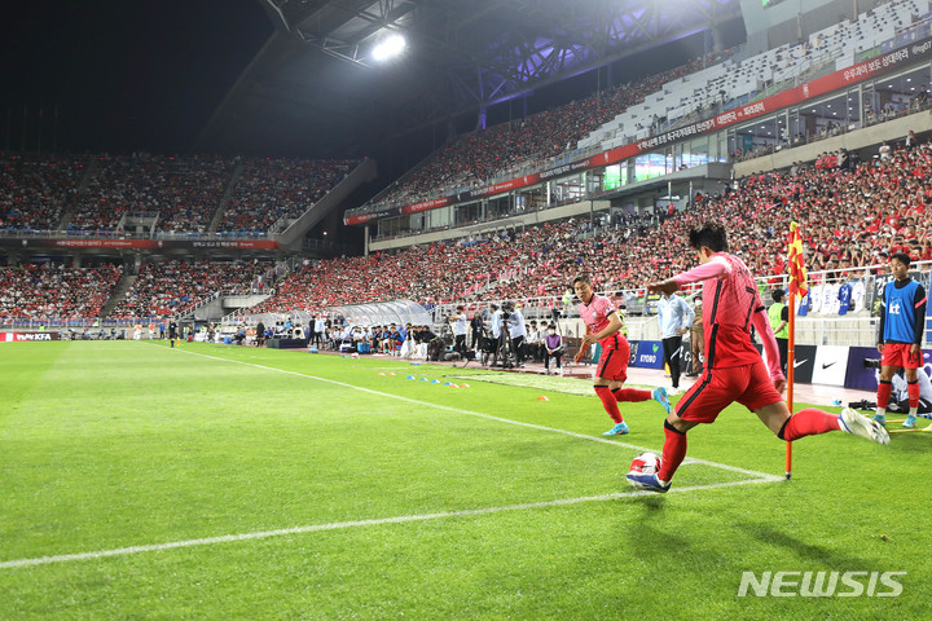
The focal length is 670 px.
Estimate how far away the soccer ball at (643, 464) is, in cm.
503.1
